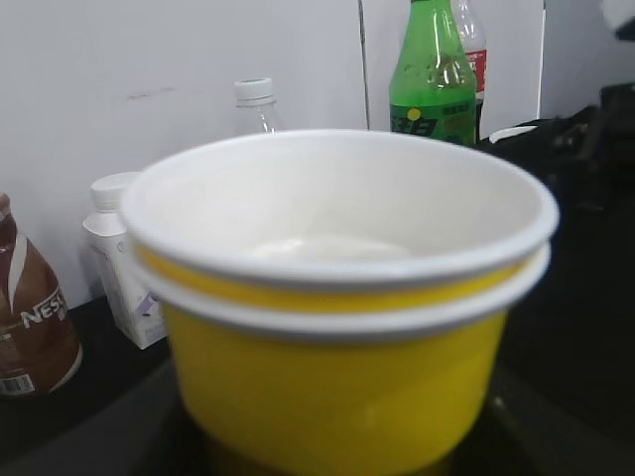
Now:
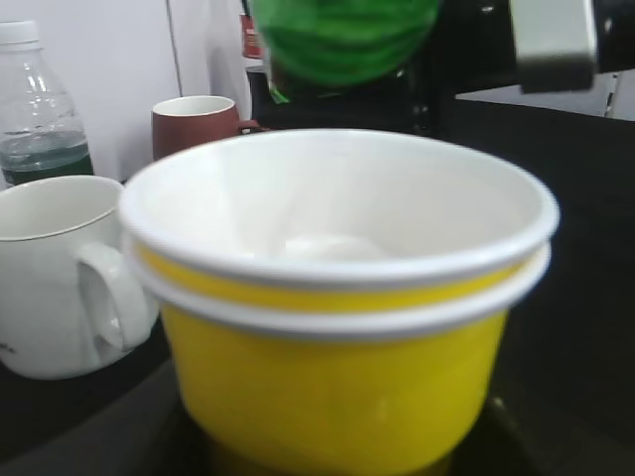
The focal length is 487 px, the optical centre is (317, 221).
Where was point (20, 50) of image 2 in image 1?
[259, 103]
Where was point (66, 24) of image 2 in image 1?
[286, 75]
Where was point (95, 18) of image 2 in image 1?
[308, 68]
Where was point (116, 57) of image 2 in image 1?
[320, 101]
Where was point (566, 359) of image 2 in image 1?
out of view
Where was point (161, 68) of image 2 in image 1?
[355, 109]
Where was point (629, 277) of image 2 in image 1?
out of view
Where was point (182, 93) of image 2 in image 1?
[370, 131]
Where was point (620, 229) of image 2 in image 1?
out of view
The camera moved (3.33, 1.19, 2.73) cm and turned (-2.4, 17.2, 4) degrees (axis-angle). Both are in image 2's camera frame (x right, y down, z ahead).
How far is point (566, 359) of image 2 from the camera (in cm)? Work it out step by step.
Same point in image 1: out of view, so can't triangulate
Estimated depth ≈ 25.9 cm
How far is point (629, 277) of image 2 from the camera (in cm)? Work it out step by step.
Same point in image 1: out of view, so can't triangulate
Estimated depth ≈ 31.9 cm
